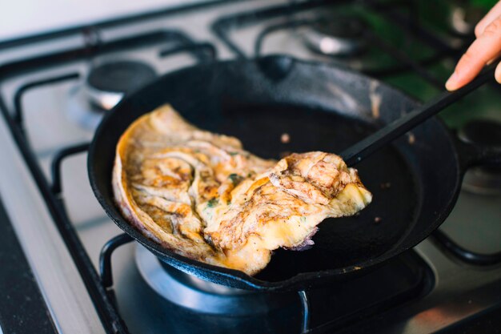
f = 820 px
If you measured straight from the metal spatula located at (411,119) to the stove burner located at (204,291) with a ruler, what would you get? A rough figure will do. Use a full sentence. The Euclidean distance from the metal spatula located at (411,119) to the stove burner located at (204,291) measures 20 cm.
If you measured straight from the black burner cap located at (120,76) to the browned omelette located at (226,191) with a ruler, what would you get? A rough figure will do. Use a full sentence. The Euclidean distance from the black burner cap located at (120,76) to the browned omelette located at (226,191) measures 24 cm.
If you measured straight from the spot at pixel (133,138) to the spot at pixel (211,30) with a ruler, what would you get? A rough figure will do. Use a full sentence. The Euclidean distance from the spot at pixel (133,138) to the spot at pixel (211,30) measures 28 cm.
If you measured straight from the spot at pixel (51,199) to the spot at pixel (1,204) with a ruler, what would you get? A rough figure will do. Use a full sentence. The Euclidean distance from the spot at pixel (51,199) to the spot at pixel (1,204) measures 4 cm.
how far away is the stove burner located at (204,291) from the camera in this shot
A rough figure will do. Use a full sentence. The distance between the lens and the stove burner located at (204,291) is 61 cm.
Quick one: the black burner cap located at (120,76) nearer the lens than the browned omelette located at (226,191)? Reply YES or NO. NO
